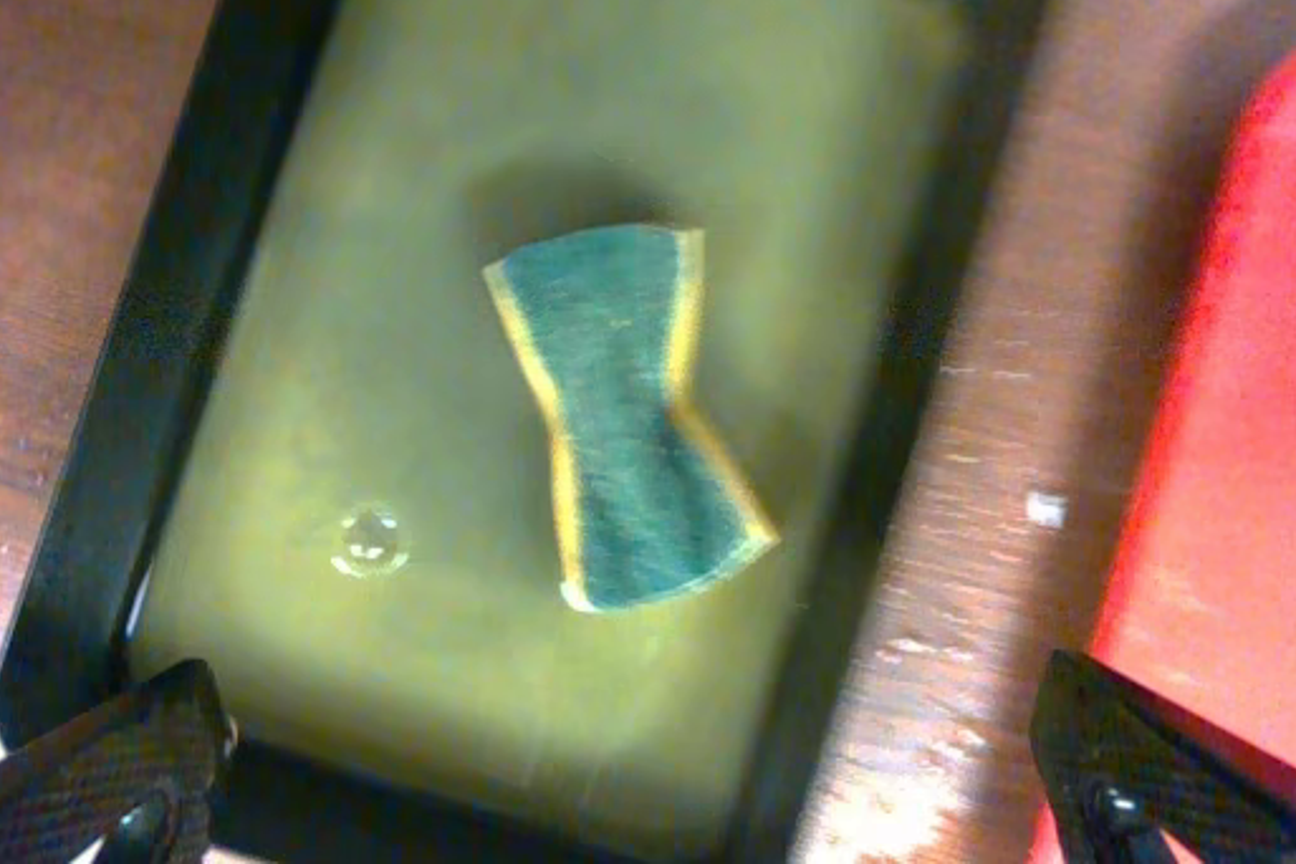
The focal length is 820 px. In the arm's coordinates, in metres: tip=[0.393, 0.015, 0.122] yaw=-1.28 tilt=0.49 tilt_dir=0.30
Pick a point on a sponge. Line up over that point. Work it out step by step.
Sponge: at (665, 526)
Going straight down, the gripper lands at: (633, 568)
Offset right in the image ≈ 0.007 m
Offset up in the image ≈ 0.010 m
Image right, in the arm's axes = (cos(yaw), sin(yaw)) = (cos(-1.28), sin(-1.28)) = (0.287, -0.958)
Image up, in the arm's axes = (-sin(yaw), cos(yaw)) = (0.958, 0.287)
Move = offset right * image right + offset up * image up = 0.007 * (0.287, -0.958) + 0.010 * (0.958, 0.287) = (0.012, -0.004) m
New position = tip + move = (0.393, 0.015) + (0.012, -0.004) = (0.405, 0.011) m
Distance to move = sqrt(0.012^2 + (-0.004)^2) = 0.013 m
Lined up before the move (within 0.02 m)? 0.013 < 0.02, so yes
